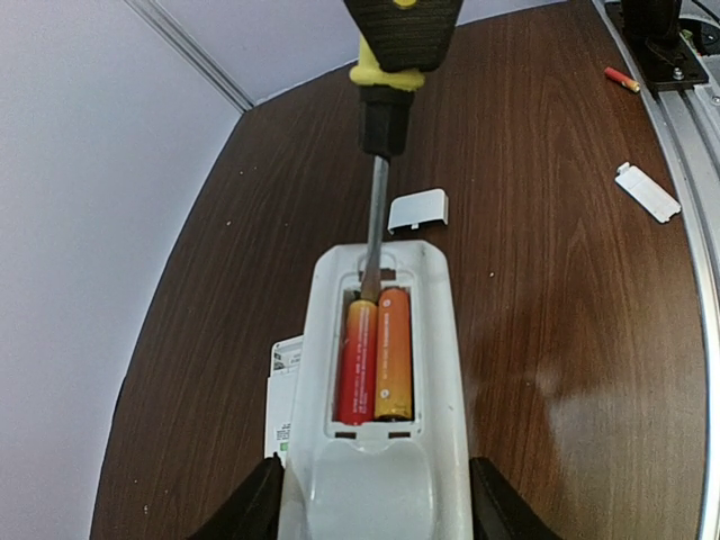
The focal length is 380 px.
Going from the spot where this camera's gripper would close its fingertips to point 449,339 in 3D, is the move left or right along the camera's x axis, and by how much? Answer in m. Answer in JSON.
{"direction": "right", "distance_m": 0.022}

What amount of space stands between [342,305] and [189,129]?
28.34 inches

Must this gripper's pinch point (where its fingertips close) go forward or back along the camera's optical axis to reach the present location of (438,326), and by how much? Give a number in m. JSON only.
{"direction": "forward", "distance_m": 0.019}

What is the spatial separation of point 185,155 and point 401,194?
51.2 cm

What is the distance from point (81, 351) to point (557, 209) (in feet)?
2.18

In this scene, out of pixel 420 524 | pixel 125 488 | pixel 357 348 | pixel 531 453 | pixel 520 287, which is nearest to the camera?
pixel 420 524

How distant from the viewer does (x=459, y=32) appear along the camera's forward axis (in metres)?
0.47

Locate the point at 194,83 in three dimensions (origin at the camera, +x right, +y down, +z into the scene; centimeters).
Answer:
(-37.2, -41.8, 66.7)

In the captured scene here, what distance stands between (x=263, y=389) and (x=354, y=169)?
26.3cm

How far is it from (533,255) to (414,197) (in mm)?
127

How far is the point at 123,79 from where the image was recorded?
53.6 centimetres

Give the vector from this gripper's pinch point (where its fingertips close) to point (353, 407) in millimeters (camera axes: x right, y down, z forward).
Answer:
(-5, -20, 3)

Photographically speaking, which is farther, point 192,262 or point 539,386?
point 192,262

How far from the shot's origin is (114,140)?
53.3 centimetres

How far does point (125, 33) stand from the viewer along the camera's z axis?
52.3 cm

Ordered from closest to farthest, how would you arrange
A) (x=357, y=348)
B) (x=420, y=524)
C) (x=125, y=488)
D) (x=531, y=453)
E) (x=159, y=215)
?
(x=420, y=524)
(x=357, y=348)
(x=531, y=453)
(x=125, y=488)
(x=159, y=215)

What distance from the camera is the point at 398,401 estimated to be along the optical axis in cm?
9.6

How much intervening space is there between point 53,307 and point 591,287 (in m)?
0.68

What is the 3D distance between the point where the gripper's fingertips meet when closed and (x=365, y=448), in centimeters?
1.5

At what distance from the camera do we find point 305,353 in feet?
0.36

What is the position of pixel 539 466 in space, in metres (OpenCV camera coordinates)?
(0.105, 0.114, 0.200)

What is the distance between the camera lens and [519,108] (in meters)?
0.34

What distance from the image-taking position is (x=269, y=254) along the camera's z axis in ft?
1.44

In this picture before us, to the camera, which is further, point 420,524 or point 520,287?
point 520,287

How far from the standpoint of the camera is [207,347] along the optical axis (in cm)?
42.3

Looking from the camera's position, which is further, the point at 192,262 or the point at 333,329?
the point at 192,262

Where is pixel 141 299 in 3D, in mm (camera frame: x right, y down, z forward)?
(-395, 32, 572)
